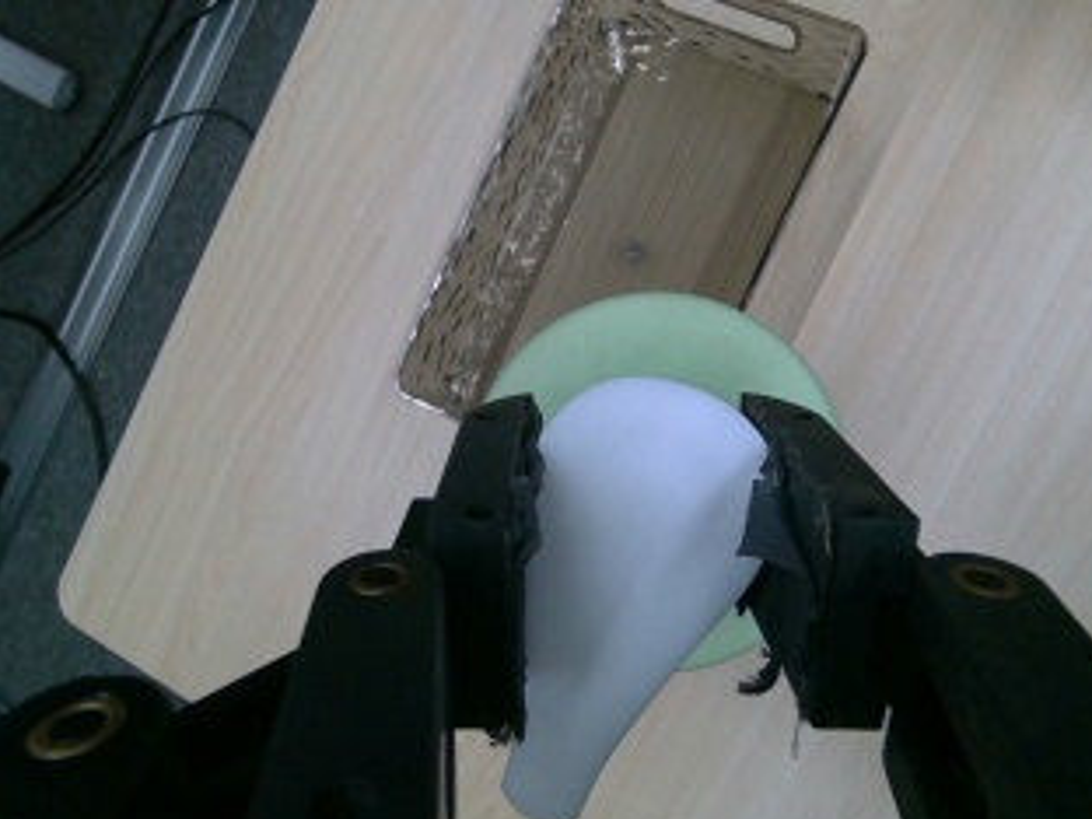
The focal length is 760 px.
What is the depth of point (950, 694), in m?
0.062
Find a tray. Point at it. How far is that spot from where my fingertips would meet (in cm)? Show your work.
Where the fingertips would meet: pixel (639, 463), depth ~ 11.2 cm
Tray: pixel (666, 131), depth ~ 45.9 cm
Ahead = object depth - fingertip depth = 45.9 - 11.2 = 34.7 cm
Right of the fingertips ~ 5.0 cm
Down from the fingertips ~ -18.1 cm
Distance = sqrt(ahead**2 + right**2 + down**2) = sqrt(34.7**2 + 5.0**2 + (-18.1)**2) = 39.5 cm
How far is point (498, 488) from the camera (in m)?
0.083
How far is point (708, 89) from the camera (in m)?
0.455
